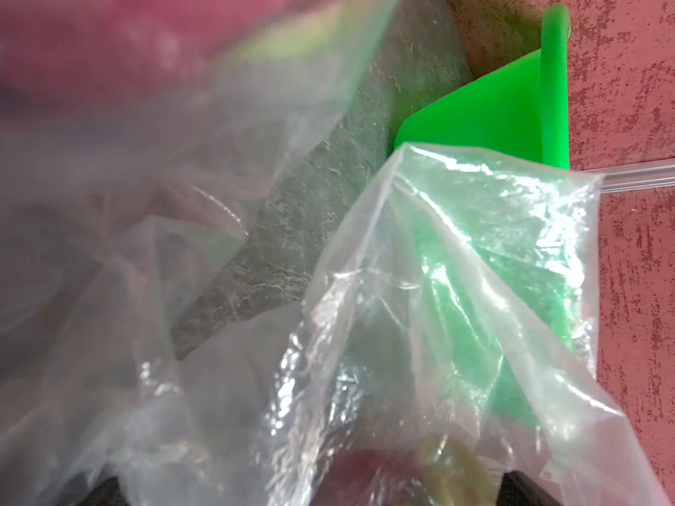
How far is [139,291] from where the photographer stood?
0.10m

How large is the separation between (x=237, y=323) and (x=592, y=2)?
459 mm

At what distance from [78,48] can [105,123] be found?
0.02 meters

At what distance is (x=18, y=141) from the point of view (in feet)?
0.26

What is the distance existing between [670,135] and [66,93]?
75.6cm

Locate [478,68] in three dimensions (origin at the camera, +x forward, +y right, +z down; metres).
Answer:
(0.485, 0.168, -0.207)

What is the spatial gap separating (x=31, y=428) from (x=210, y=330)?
0.171ft

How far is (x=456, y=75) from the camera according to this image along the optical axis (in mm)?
424

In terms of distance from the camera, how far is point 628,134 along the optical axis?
59.6 cm

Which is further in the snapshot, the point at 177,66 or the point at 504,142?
the point at 504,142

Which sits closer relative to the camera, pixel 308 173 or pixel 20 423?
pixel 20 423

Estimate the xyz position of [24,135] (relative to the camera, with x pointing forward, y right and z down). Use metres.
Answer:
(0.079, -0.067, -0.023)

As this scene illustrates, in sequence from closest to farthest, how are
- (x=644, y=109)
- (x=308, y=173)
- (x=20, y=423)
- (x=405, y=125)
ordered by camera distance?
(x=20, y=423) < (x=308, y=173) < (x=405, y=125) < (x=644, y=109)

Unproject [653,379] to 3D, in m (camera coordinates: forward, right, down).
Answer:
(0.617, 0.495, 0.189)

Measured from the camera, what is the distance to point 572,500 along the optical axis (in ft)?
0.54

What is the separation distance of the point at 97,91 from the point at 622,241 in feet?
2.65

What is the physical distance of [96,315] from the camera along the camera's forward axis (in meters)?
0.09

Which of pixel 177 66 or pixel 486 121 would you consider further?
pixel 486 121

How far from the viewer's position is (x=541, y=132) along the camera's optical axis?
0.596ft

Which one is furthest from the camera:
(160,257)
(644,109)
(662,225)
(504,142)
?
(662,225)

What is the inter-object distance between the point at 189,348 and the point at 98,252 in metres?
0.04

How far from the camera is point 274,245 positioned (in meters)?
0.15

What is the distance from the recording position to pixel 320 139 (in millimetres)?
183
